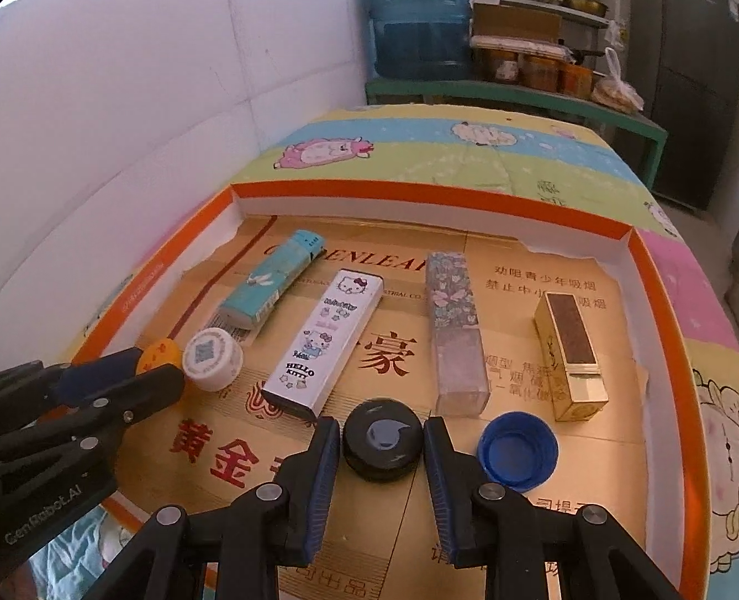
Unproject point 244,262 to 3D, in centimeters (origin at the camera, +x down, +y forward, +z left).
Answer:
(-2.7, 21.8, 8.4)

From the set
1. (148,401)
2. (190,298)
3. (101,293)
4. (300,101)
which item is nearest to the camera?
(148,401)

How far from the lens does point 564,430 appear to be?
0.117 m

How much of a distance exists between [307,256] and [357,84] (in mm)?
728

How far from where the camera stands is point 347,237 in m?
0.226

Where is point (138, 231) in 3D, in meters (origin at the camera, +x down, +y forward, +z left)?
(-0.071, 0.267, 0.219)

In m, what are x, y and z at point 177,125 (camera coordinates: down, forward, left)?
(-0.189, 0.283, 0.201)

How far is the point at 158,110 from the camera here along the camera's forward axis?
254 mm

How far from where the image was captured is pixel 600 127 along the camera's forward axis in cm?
136.6

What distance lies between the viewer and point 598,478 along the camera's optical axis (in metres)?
0.100

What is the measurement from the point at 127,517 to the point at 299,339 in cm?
12.0

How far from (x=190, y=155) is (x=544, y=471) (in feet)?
1.323

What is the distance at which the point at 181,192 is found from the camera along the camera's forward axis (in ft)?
1.027

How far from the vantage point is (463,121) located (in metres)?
0.446

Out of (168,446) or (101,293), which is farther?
(101,293)

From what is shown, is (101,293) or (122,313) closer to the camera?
(122,313)

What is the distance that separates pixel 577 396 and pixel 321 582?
118 mm

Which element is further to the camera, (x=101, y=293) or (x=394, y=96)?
(x=394, y=96)

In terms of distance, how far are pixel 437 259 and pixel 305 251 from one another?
0.080 meters

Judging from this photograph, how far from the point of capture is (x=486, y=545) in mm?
58

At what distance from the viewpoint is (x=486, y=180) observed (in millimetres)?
286

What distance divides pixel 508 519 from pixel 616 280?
0.179 m

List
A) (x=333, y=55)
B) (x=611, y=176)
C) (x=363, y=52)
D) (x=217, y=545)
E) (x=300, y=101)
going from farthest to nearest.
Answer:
1. (x=363, y=52)
2. (x=333, y=55)
3. (x=300, y=101)
4. (x=611, y=176)
5. (x=217, y=545)
